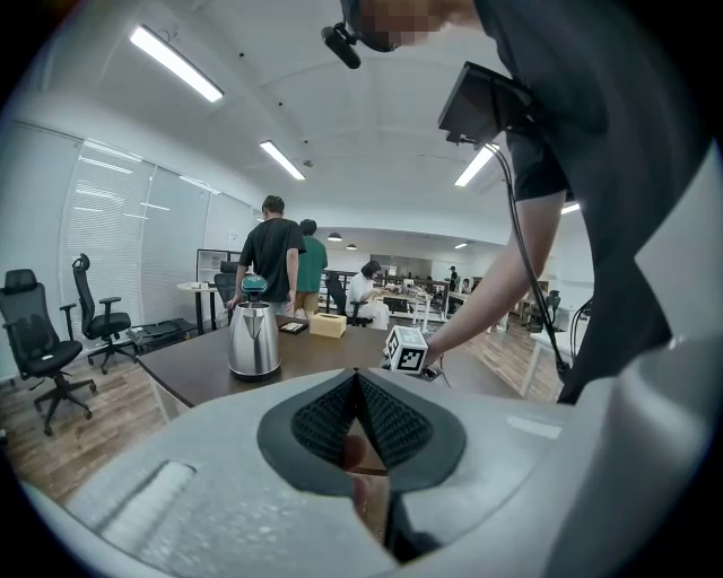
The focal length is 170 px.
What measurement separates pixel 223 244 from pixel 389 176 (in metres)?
4.164

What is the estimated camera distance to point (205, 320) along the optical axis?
236.9cm

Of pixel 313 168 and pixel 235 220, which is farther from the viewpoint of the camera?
pixel 313 168

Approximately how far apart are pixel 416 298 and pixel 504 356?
5.948 feet

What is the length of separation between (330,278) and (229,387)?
221.7cm

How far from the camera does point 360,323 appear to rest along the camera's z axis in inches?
97.65

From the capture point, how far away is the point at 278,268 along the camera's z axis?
4.650 ft

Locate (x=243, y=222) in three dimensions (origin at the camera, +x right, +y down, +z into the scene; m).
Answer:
(-2.520, -1.406, 3.195)

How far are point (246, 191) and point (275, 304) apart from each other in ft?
10.704

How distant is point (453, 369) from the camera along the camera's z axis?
57.3 centimetres

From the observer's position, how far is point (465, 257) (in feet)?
16.821

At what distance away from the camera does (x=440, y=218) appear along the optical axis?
153.85 inches

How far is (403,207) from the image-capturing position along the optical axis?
13.172 feet

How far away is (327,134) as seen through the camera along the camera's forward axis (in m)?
2.733

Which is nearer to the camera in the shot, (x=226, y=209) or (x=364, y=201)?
(x=226, y=209)

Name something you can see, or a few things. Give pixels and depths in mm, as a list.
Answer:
- steel kettle (254, 338): 409 mm

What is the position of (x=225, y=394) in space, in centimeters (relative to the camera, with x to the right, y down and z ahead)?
(-33.2, 26.9, 31.9)

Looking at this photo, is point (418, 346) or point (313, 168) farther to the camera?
point (313, 168)
